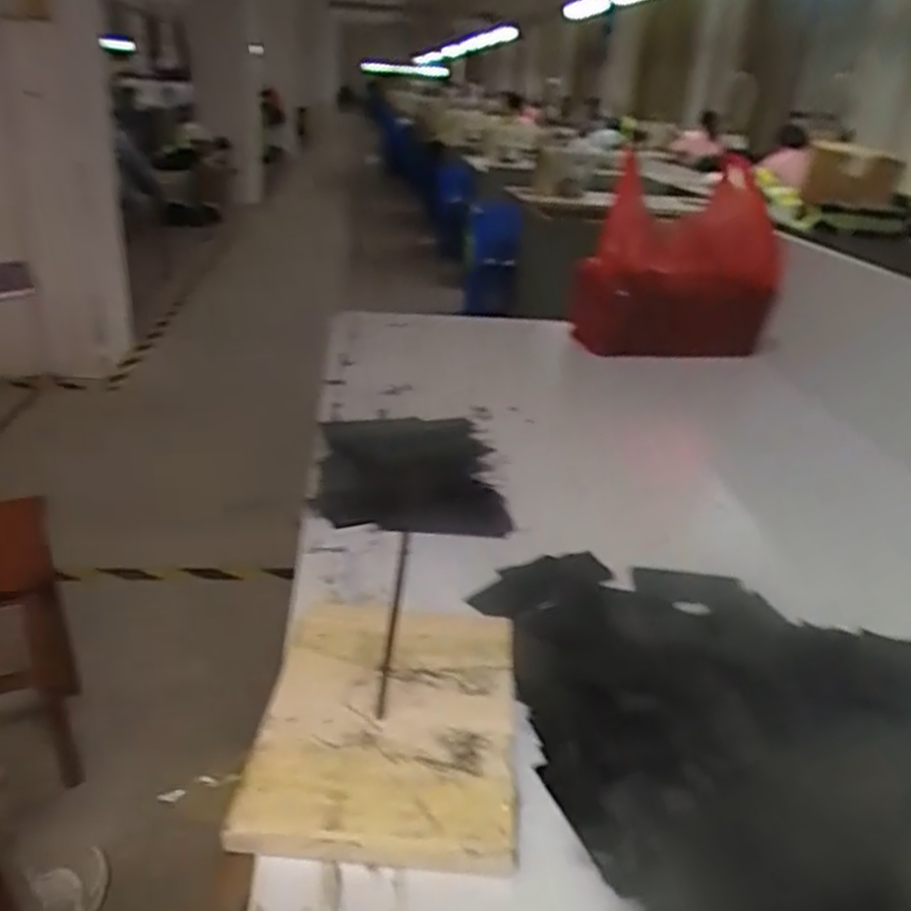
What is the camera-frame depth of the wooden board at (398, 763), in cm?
60.5
